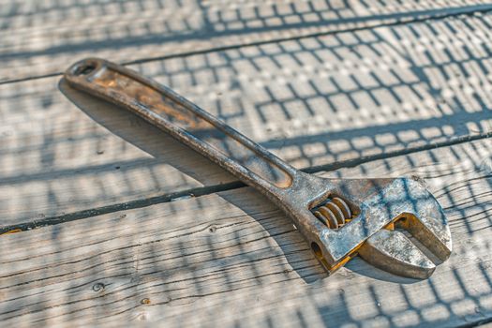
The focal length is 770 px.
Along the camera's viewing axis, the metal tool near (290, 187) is 41 centimetres out.
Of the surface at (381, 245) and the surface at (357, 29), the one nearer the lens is the surface at (381, 245).
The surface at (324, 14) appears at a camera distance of 55 centimetres.
